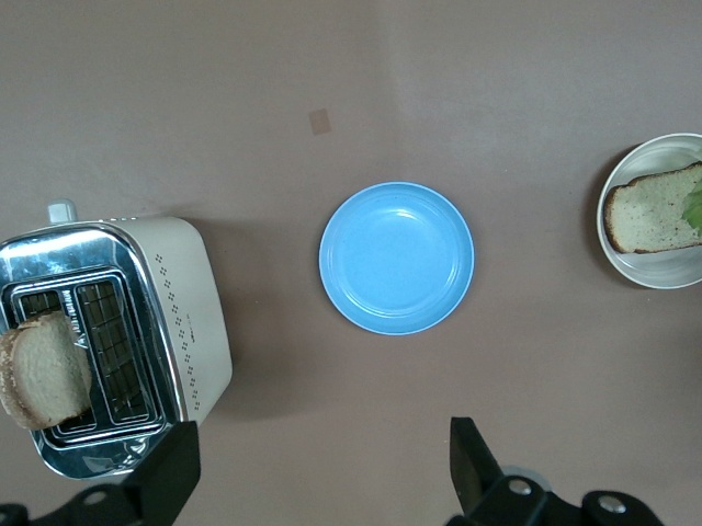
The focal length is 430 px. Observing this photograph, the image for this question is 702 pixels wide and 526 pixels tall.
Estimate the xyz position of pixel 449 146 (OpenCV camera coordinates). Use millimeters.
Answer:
(122, -156, 547)

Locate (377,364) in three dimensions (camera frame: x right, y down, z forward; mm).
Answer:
(32, 134, 590)

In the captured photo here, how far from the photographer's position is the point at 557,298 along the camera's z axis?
57.7cm

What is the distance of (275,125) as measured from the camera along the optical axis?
54.1 centimetres

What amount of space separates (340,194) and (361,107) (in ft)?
0.368

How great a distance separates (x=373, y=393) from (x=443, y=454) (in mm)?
138

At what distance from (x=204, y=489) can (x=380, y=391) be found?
0.297 meters

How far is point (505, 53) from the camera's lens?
0.530m

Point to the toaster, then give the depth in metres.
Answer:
(188,310), 0.454 metres

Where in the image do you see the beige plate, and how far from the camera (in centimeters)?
(661,275), 55.7 centimeters

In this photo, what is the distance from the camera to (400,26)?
0.525m

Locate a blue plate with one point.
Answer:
(398,259)

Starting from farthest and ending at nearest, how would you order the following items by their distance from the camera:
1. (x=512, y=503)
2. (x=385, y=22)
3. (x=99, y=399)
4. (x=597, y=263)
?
(x=597, y=263)
(x=385, y=22)
(x=99, y=399)
(x=512, y=503)

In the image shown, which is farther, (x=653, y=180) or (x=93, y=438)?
(x=653, y=180)

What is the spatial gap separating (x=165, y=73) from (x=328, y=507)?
0.638 meters

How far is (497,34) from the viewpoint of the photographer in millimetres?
527

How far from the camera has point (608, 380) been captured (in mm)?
595

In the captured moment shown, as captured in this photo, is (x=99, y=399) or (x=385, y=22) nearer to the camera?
(x=99, y=399)

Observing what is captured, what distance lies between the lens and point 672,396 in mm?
599

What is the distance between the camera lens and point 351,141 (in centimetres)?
54.5
